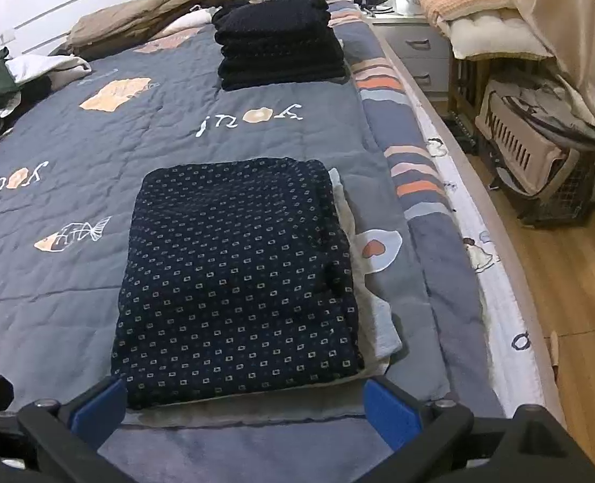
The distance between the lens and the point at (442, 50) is 1476 millimetres.
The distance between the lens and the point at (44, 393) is 323 millimetres.
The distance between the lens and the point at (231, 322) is 293 millimetres.
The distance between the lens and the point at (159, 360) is 291 millimetres.
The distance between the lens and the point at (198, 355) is 288 millimetres.
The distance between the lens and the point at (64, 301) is 412 millimetres.
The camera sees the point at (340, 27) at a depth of 1125 millimetres.
